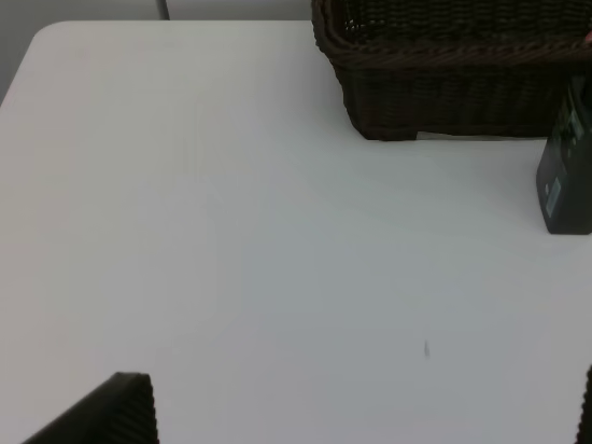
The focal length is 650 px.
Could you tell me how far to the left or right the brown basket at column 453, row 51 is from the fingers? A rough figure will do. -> Right by 7 centimeters.
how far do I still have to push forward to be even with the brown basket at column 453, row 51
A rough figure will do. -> About 37 centimeters.
